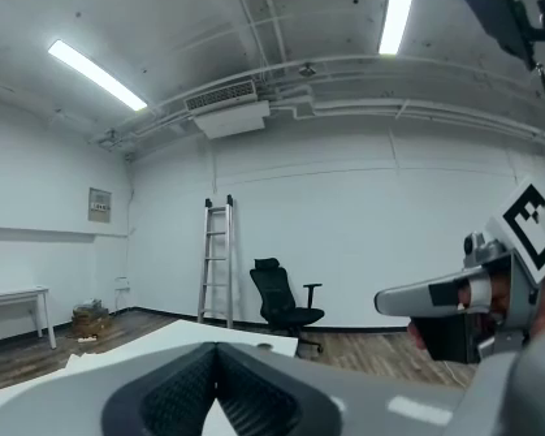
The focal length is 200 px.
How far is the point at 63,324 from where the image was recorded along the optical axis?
1260 millimetres

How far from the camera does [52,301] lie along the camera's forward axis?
3.996 ft

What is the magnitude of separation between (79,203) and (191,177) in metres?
1.632

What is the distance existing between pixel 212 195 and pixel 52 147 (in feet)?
7.352

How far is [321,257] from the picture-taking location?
236.0 cm

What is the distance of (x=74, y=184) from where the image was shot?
173.7 centimetres

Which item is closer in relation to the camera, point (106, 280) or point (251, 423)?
point (251, 423)

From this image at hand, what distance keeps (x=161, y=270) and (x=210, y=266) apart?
77.9 centimetres

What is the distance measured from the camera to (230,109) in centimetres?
210.0

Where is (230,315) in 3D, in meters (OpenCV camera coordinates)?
(-0.438, 1.125, 2.050)

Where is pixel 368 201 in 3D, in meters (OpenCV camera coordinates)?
(1.157, -0.220, 2.419)

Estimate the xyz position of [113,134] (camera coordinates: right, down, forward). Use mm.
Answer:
(-1899, -1172, 1914)

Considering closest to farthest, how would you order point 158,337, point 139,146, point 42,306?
point 158,337, point 42,306, point 139,146

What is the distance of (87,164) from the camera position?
1960 millimetres

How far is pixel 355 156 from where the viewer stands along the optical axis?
2529mm

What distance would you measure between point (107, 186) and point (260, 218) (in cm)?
234.9

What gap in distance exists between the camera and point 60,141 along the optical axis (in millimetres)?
1531

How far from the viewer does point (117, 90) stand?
131.1 centimetres

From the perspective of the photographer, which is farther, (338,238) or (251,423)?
(338,238)

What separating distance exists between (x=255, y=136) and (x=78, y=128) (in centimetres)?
246.4

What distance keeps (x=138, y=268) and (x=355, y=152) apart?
3494mm

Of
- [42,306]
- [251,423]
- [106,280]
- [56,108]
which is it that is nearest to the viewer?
[251,423]
